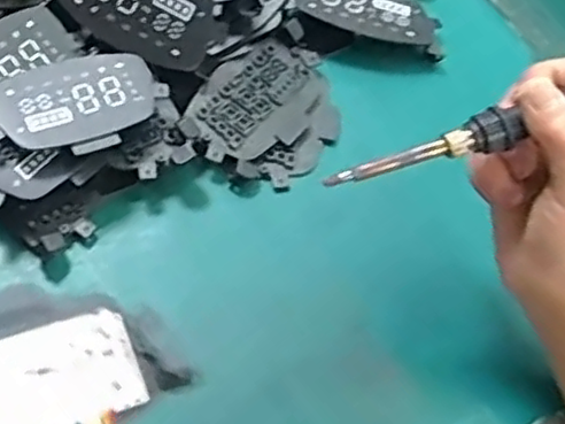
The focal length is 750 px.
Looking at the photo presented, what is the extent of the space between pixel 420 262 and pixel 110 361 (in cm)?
21.4

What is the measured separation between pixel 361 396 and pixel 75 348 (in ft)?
0.571

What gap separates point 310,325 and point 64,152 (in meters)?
0.171

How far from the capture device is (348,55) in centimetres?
54.1

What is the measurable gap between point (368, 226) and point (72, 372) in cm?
22.1

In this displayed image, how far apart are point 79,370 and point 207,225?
170 millimetres

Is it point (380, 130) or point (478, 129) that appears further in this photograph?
point (380, 130)

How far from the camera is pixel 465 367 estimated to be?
43.7 cm

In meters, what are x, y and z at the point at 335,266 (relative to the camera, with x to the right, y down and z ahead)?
(0.029, 0.031, 0.452)

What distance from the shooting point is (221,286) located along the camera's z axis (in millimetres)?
433

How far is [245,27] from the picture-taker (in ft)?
1.667

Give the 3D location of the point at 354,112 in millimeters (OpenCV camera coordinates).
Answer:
(48, -69, 521)

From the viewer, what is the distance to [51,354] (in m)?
0.299

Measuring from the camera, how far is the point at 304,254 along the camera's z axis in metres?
0.455

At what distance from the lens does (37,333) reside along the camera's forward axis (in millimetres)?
301

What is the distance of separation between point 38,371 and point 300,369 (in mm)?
161

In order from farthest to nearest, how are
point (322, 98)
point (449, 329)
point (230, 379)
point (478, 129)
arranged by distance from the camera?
1. point (322, 98)
2. point (449, 329)
3. point (230, 379)
4. point (478, 129)

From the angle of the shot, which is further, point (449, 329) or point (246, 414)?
point (449, 329)

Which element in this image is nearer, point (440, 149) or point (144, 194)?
point (440, 149)

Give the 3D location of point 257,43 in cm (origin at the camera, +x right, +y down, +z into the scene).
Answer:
(-1.8, -11.7, 51.3)

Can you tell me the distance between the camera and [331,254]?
456mm

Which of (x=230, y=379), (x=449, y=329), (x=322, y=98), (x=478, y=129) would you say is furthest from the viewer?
(x=322, y=98)

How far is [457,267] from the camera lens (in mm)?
456
